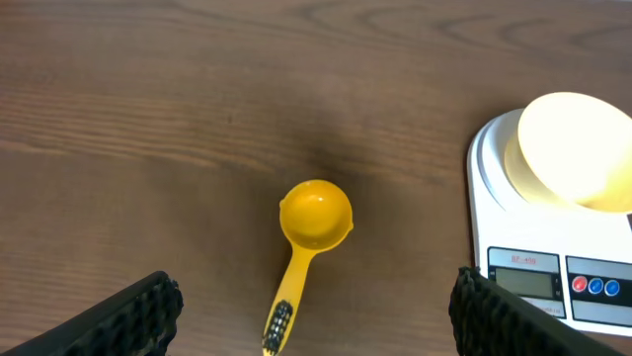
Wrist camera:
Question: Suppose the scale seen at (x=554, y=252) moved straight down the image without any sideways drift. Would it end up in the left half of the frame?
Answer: no

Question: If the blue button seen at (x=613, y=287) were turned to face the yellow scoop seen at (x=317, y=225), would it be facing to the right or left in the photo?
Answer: left

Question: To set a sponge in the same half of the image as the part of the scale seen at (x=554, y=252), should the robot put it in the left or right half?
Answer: right

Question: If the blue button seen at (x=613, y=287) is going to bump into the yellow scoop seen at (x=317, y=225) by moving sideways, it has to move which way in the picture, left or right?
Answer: left

